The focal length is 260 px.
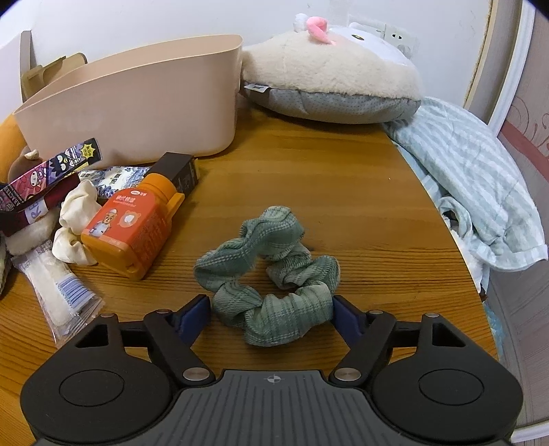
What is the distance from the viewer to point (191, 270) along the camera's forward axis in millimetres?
178

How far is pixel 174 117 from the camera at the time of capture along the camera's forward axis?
0.682 ft

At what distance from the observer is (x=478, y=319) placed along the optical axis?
0.514 feet

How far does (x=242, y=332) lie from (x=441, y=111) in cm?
50.8

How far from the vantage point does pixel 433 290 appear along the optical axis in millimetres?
175

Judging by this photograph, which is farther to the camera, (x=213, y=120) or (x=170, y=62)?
(x=213, y=120)

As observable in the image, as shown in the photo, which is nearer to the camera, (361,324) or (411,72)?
(361,324)

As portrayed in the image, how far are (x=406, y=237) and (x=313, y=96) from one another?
185 mm

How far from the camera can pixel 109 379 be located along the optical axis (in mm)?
47

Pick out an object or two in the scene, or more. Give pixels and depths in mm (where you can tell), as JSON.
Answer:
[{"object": "white plush cushion", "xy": [329, 68], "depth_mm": 231}, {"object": "green scrunchie", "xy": [271, 268], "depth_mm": 147}, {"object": "beige bin", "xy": [137, 103], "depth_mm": 185}, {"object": "orange bottle", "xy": [134, 223], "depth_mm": 155}, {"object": "long cartoon-printed box", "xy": [51, 164]}, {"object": "cream scrunchie", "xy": [75, 219], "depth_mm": 149}]

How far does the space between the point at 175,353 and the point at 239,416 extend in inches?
1.24

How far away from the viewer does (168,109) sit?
199 millimetres

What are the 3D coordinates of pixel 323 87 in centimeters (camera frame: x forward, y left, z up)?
(24.4, -5.4, 17.0)

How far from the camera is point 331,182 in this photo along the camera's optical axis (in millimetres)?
249

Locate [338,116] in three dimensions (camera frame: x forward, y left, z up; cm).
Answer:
(27.7, -7.8, 15.1)

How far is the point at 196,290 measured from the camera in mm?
168

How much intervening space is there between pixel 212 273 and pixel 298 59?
0.839 feet

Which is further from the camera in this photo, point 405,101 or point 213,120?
point 405,101
